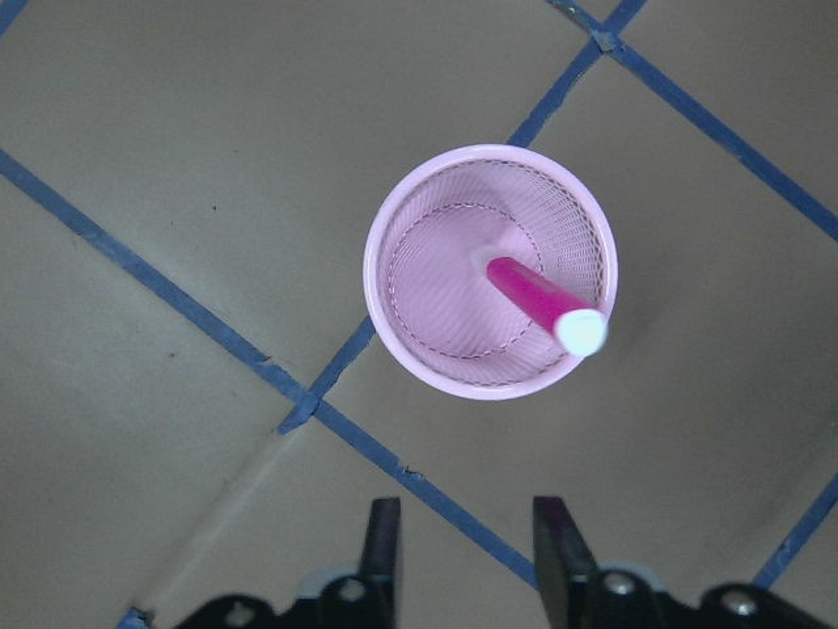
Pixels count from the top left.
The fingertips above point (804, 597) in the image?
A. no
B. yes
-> B.
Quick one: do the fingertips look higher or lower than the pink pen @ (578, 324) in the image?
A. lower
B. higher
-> A.
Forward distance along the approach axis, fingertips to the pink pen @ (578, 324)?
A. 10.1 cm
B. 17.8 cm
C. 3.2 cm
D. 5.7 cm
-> C.
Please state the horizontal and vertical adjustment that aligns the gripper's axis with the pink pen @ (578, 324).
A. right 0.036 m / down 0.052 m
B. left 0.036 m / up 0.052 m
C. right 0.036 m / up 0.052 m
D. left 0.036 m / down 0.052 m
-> C.
